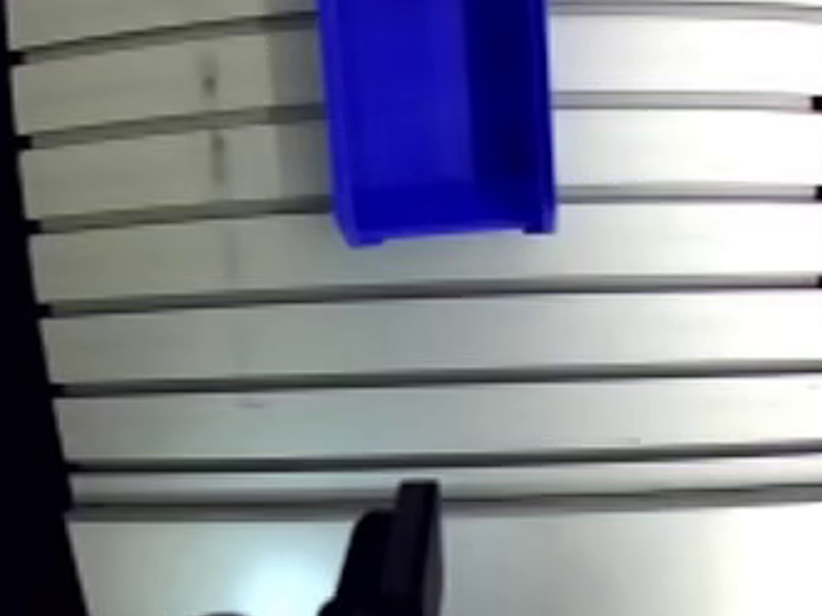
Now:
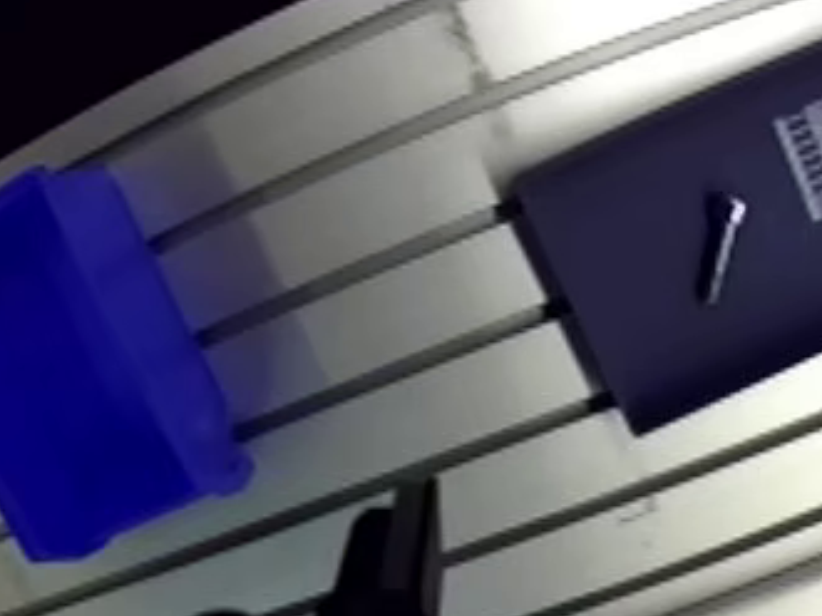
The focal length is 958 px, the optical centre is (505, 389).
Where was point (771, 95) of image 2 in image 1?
out of view
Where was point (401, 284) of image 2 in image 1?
[728, 124]
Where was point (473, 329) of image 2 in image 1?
[765, 183]
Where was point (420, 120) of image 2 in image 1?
[792, 9]
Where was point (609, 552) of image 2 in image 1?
[792, 412]
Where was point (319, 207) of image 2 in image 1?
[690, 37]
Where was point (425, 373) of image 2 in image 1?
[716, 204]
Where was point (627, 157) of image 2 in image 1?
out of view
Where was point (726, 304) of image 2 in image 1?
out of view
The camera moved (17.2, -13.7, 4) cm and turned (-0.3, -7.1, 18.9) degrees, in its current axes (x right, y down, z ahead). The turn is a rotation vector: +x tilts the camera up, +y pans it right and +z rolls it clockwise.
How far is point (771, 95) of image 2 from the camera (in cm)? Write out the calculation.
Same point in image 1: out of view, so can't triangulate
Estimated depth: about 39.7 cm
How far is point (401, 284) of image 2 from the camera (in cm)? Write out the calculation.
Same point in image 1: (728, 124)
Lens distortion: too large to triangulate
Estimated depth: about 43.2 cm
